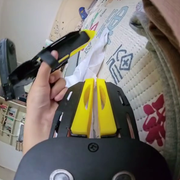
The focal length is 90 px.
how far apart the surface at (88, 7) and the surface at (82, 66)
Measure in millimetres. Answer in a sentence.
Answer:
In the real scene, the surface at (88, 7) and the surface at (82, 66) are separated by 2679 millimetres, point to point.
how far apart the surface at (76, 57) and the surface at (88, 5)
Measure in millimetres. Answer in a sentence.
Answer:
In the real scene, the surface at (76, 57) and the surface at (88, 5) are separated by 2392 millimetres, point to point.
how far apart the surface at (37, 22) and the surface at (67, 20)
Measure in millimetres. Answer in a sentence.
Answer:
In the real scene, the surface at (37, 22) and the surface at (67, 20) are separated by 1248 millimetres, point to point.
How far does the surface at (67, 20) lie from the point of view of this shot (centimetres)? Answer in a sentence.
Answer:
The surface at (67, 20) sits 223.2 centimetres from the camera.
